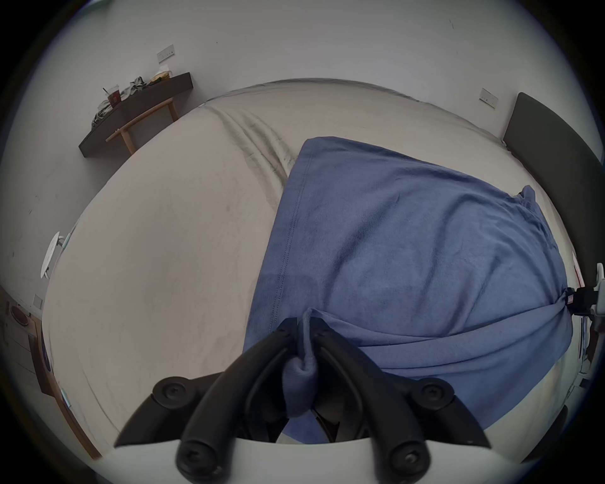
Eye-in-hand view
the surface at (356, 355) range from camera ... 3 inches
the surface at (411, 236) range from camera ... 6 inches
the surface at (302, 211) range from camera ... 7 inches
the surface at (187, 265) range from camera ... 6 inches
